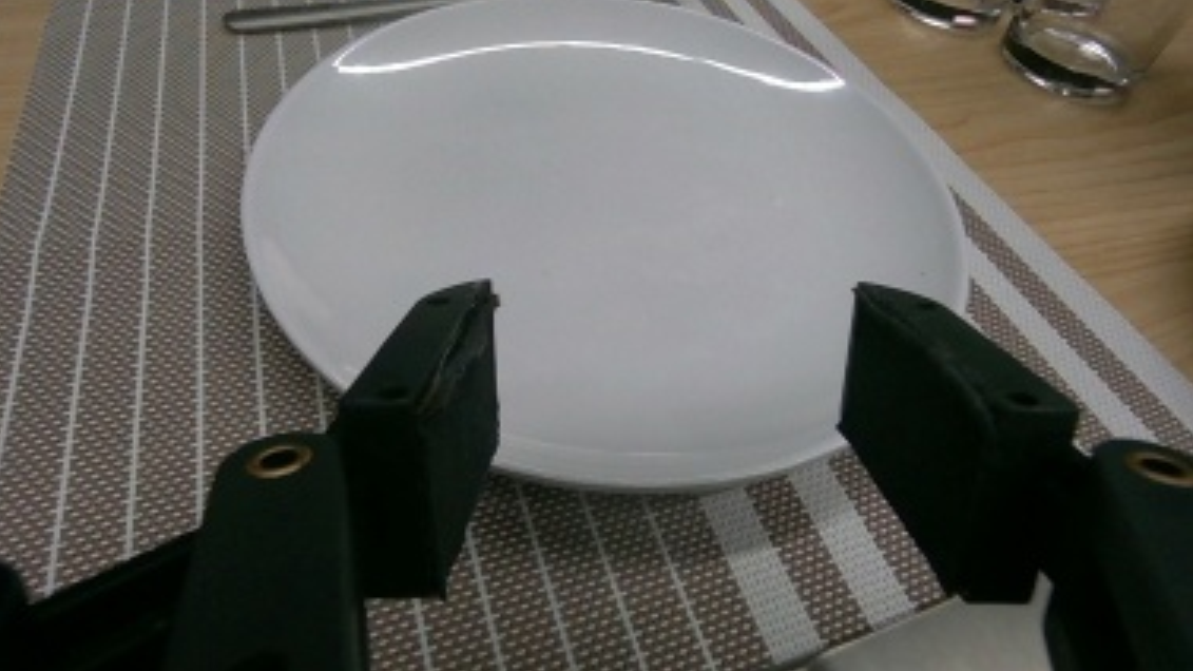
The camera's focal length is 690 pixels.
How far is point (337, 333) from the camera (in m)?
0.16
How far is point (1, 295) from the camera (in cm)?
17.0
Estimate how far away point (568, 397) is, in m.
0.16
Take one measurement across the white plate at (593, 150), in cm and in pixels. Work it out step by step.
True span ≈ 19.0 cm
Edge pixels: (248, 243), (963, 243)
Span in the image = 963 - 248 = 715 px
